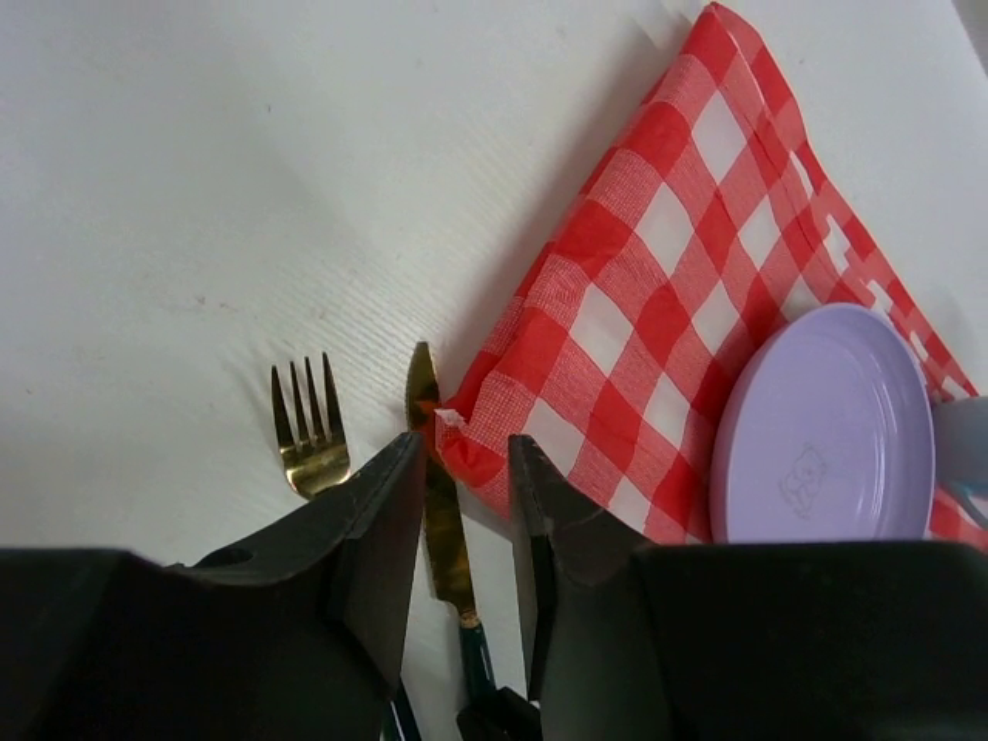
If a perception system reported the blue mug's side relative to the gripper in the camera view without error, which side would it report, right or left?
1. right
2. left
1
Choose false or true: in the wrist camera view, the gripper is to the right of the blue mug.
1. true
2. false
2
